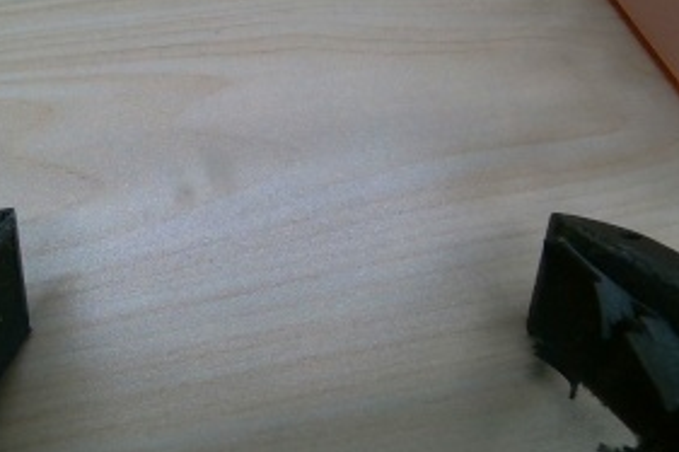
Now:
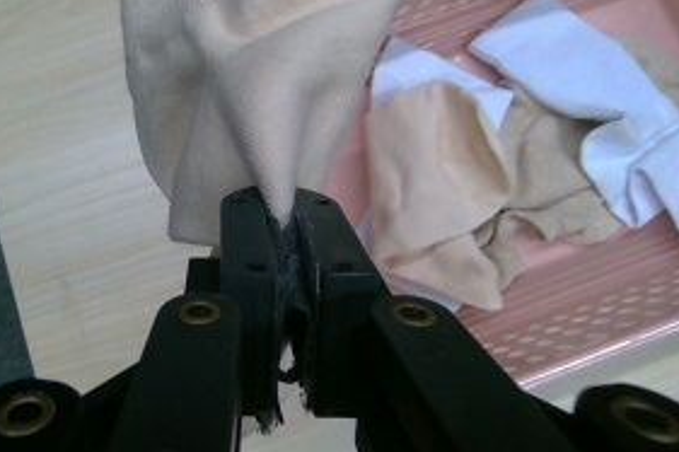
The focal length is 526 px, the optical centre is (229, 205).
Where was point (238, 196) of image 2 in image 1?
moved
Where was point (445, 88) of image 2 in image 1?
out of view
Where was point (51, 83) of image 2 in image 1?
out of view
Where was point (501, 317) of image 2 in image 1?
out of view
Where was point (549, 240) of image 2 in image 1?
out of view
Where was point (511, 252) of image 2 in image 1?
out of view
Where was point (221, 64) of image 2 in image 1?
out of view
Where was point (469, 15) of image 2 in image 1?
out of view
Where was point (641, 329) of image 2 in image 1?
out of view
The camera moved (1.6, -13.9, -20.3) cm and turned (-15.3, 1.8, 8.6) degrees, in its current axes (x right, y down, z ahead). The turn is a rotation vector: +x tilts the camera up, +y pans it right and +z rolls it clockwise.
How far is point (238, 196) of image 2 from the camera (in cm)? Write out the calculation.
Same point in image 1: it moved, so can't triangulate
Depth ≈ 11.5 cm
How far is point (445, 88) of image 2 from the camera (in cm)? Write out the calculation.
Same point in image 1: out of view, so can't triangulate
Depth ≈ 27.9 cm
